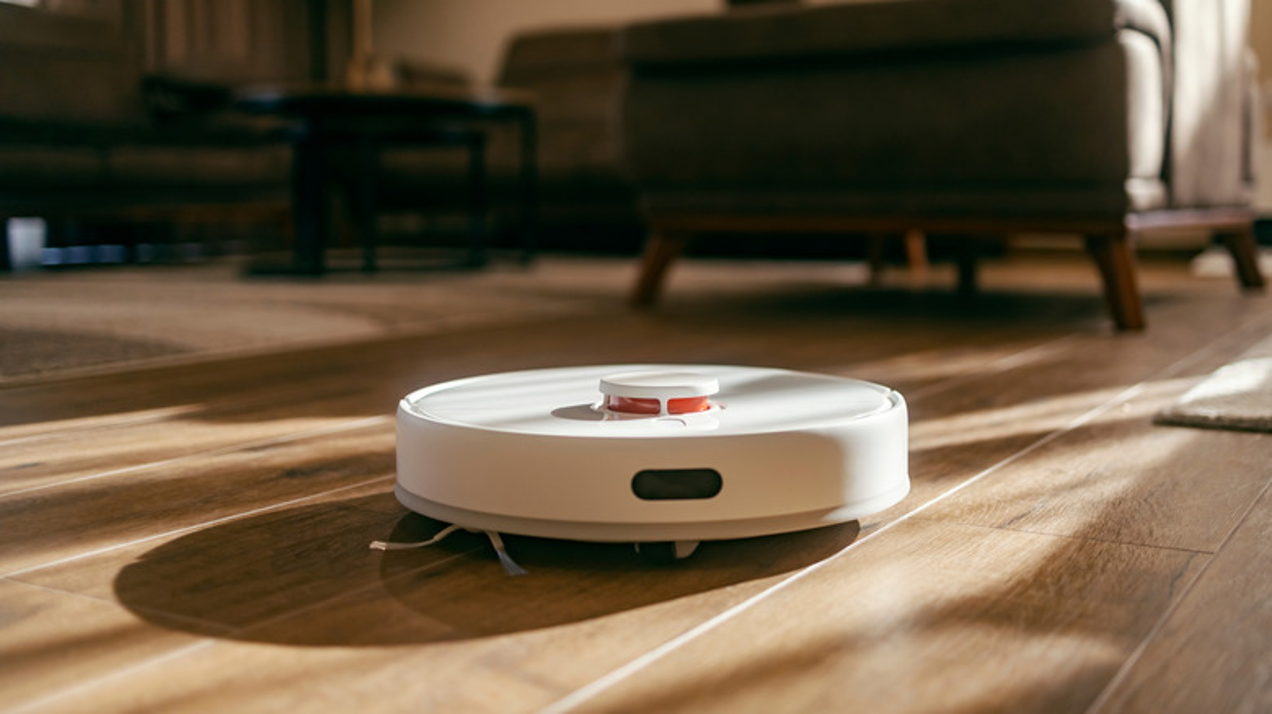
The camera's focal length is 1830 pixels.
The sofa leg seen at 1117,277 sits 2.49 m from the camera.
End to end, the sofa leg seen at 1117,277 spans about 0.14 m.
The true width of the sofa leg seen at 1117,277 is 0.04 m.
